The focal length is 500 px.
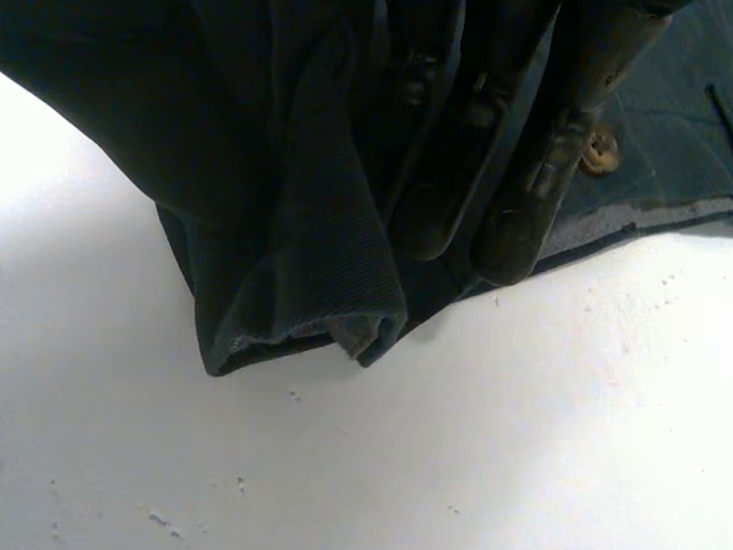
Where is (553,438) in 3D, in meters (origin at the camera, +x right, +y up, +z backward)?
(0.053, -0.046, -0.145)

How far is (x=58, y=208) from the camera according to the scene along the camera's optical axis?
11.3cm

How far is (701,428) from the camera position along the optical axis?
16.9 centimetres

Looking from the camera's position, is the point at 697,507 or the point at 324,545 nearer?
the point at 324,545

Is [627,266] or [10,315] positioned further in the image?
[627,266]

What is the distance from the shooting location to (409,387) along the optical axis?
0.434 ft

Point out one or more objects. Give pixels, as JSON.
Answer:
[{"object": "pale button", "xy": [599, 152]}]

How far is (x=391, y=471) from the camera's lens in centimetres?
12.4

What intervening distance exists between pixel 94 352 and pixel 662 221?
18.5cm

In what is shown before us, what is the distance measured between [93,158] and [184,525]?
0.285ft

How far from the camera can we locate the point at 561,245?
0.556 ft

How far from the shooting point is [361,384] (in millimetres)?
127

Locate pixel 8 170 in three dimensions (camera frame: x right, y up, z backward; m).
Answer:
(-0.082, 0.024, -0.111)

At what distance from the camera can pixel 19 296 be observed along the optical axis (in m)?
0.105

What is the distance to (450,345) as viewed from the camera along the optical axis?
0.462 feet

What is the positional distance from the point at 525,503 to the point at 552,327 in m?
0.052

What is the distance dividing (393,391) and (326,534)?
1.45 inches
